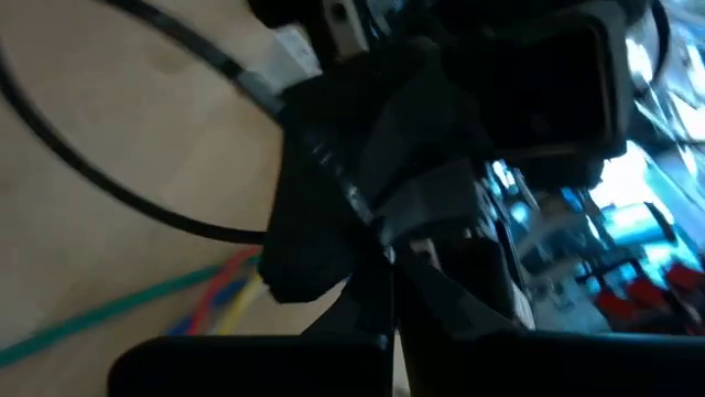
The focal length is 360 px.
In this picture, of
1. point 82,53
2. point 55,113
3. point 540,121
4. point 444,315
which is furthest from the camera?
point 82,53

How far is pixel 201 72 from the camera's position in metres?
0.272

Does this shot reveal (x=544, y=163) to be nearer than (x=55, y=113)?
Yes

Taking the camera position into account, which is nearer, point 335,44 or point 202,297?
point 335,44

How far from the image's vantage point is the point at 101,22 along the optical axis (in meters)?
0.225

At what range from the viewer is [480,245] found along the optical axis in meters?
0.170

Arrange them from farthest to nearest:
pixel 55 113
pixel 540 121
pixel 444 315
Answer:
1. pixel 55 113
2. pixel 540 121
3. pixel 444 315

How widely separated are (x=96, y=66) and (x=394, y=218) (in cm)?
20.1

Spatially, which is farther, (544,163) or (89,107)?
(89,107)

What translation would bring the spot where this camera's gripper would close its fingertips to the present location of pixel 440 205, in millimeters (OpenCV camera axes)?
(23, -16, 33)

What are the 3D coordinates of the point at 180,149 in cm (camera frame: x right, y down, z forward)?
(-11.0, -3.2, 22.3)

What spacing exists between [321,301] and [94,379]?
0.138 meters

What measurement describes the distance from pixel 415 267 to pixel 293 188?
51 millimetres

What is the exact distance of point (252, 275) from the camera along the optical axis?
0.216 m

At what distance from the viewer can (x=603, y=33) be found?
4.42 inches

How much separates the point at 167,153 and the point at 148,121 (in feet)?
0.076

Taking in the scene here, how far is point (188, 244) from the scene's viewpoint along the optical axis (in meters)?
0.197

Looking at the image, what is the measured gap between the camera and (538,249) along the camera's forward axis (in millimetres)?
1633

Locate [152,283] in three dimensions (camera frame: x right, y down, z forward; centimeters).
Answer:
(-9.9, 4.1, 17.3)

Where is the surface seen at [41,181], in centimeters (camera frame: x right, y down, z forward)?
(-14.0, -0.8, 15.8)

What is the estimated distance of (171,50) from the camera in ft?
0.852

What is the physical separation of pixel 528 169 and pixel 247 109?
223mm

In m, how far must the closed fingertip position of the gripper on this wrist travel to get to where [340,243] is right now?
0.017

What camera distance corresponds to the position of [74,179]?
16.8cm

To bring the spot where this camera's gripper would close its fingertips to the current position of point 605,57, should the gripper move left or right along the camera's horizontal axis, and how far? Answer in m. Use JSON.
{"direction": "right", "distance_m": 0.071}

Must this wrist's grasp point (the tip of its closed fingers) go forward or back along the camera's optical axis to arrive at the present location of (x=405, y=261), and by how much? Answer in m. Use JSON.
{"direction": "back", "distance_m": 0.019}

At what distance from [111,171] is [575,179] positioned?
22.0cm
